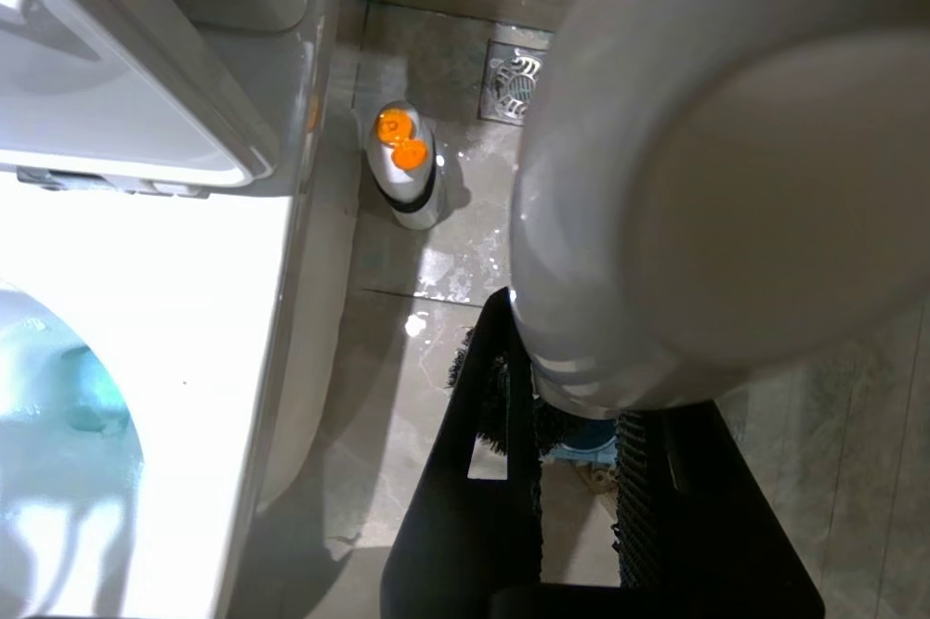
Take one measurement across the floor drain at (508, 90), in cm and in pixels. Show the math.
True span ≈ 10.0 cm
Endpoints: (502, 121), (517, 46)
Span in pixels = √((517 - 502)² + (121 - 46)²) = 76 px
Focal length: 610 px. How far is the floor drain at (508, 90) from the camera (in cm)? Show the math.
Depth = focal length × true span / span in pixels = 610 × 10.0 / 76 = 80.3 cm
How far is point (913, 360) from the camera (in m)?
0.801
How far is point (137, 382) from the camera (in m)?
0.350
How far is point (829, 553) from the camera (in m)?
0.798
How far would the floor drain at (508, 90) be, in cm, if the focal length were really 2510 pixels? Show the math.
Depth = focal length × true span / span in pixels = 2510 × 10.0 / 76 = 330.3 cm
